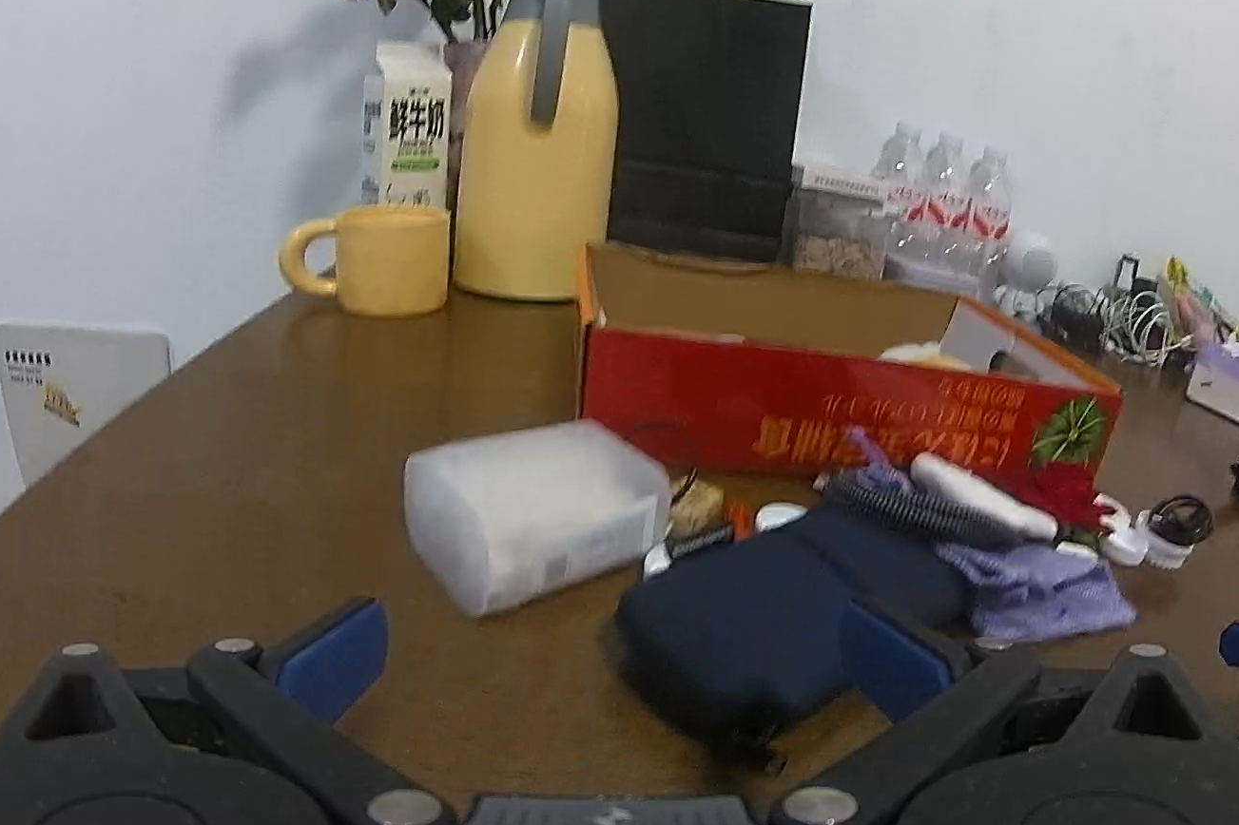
Operator: Would `dist(the yellow jug) > dist(the dark blue zip pouch)` evaluate to true, with dist measured from the camera?
Robot: Yes
Operator: Suppose one were moved onto the camera's line of sight to the other, both keeping their distances. Which of the dark blue zip pouch or the yellow jug would do the blocking?
Robot: The dark blue zip pouch
Operator: Making a two-panel strip of the dark blue zip pouch and the yellow jug arranged as they are in the photo, which panel goes on the left, the yellow jug or the dark blue zip pouch?
Robot: The yellow jug
Operator: If you're looking at the yellow jug in the image and want to look at the dark blue zip pouch next, which way do you shift your gaze, left or right?
Robot: Right
Operator: Would cropping away the left half of this picture keep the part of the purple cloth at (1036, 585) in view?
Robot: Yes
Operator: Drag the purple cloth at (1036, 585) horizontally toward the nearest side edge of the frame. Which of its sides is at the back, right or left?
Robot: Left
